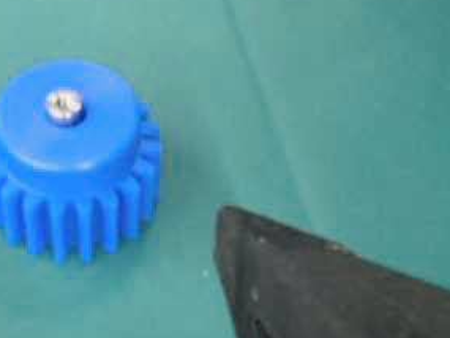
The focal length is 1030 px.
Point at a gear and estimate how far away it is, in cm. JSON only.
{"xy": [68, 155], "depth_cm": 33.2}
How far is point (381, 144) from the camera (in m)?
0.39
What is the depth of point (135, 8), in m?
0.43
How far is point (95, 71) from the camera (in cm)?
35.5
